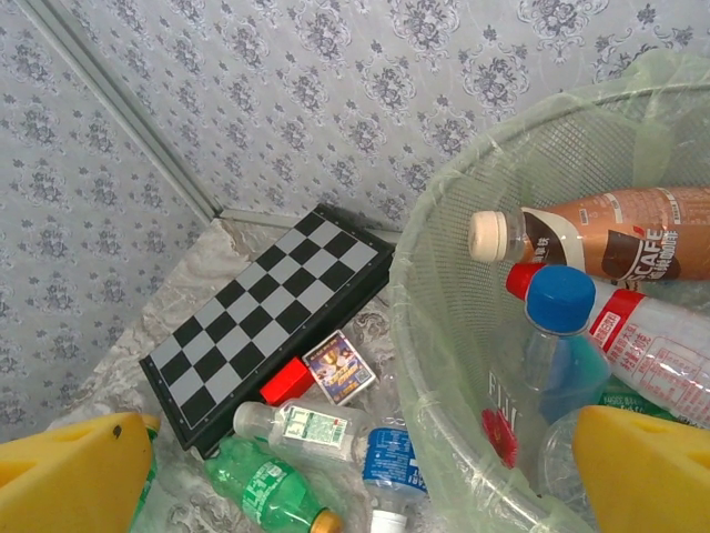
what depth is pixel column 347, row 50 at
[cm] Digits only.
45.7

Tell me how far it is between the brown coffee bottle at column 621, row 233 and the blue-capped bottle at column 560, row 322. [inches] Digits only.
3.2

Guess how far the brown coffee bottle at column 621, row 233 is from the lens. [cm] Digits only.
25.0

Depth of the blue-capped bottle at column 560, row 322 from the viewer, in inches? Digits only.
8.3

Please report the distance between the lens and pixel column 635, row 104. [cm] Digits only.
25.7

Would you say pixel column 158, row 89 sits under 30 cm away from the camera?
No.

